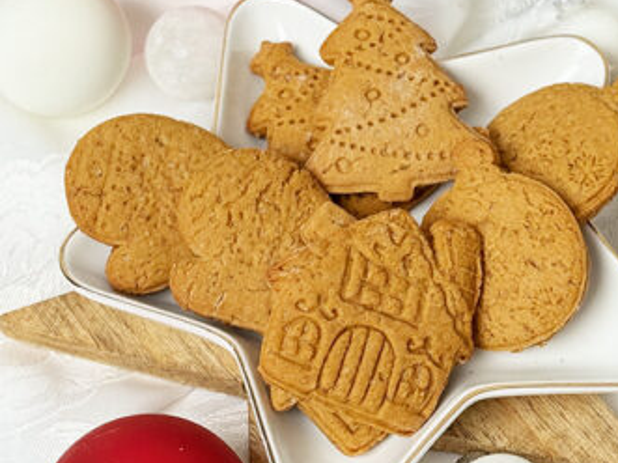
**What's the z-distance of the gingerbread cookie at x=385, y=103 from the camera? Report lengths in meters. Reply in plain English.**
In camera coordinates, the gingerbread cookie at x=385, y=103 has a depth of 0.639 meters.

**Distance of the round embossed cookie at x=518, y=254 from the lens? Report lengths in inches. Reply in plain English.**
The range from the camera to the round embossed cookie at x=518, y=254 is 24.2 inches.

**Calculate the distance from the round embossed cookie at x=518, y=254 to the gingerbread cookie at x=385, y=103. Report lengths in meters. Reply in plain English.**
Going straight from the round embossed cookie at x=518, y=254 to the gingerbread cookie at x=385, y=103 covers 0.066 meters.

